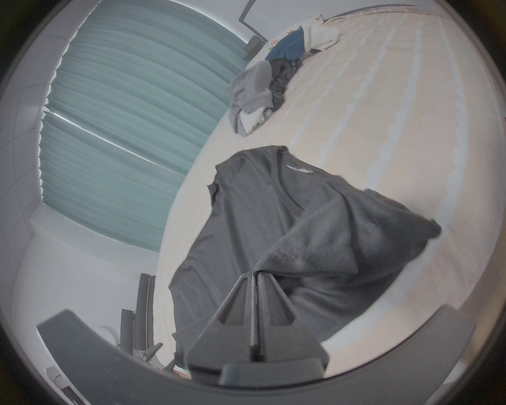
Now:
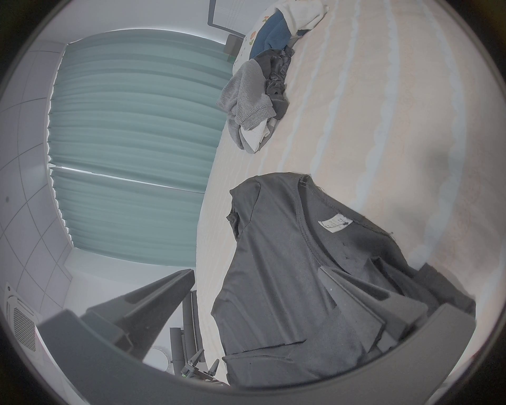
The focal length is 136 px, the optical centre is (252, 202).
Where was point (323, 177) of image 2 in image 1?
[297, 148]
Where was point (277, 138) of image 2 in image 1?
[268, 124]
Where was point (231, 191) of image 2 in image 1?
[216, 166]
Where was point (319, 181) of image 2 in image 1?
[293, 151]
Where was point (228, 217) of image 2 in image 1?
[208, 187]
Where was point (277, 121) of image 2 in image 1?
[272, 112]
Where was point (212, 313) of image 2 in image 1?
[169, 287]
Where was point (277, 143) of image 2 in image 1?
[267, 128]
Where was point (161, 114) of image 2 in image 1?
[166, 89]
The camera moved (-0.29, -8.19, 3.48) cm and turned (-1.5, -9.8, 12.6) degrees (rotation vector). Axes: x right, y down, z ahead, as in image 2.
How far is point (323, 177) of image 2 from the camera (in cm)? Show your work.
In image 1: (297, 148)
Lens distortion: too large to triangulate
Estimated depth ≈ 16.2 cm
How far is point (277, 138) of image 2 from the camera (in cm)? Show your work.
In image 1: (268, 124)
Lens distortion: too large to triangulate
Estimated depth ≈ 27.3 cm
